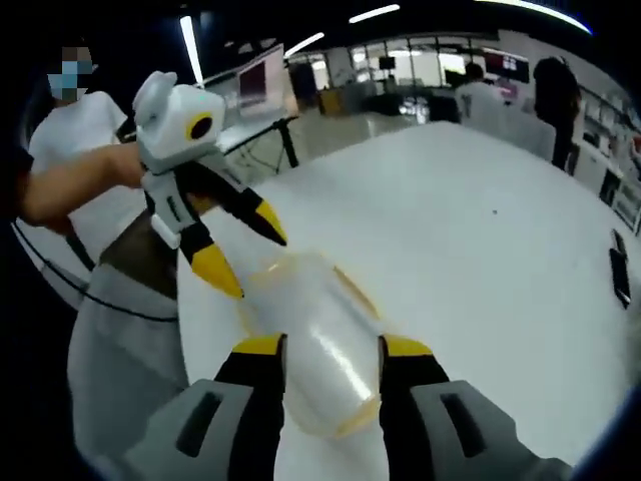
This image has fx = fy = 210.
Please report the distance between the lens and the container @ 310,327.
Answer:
9.6in
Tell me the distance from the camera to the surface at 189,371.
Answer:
8.3in
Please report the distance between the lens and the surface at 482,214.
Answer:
12.5in
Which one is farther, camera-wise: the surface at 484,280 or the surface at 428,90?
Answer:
The surface at 428,90
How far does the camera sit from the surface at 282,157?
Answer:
36.4in
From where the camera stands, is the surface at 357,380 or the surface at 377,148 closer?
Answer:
The surface at 357,380
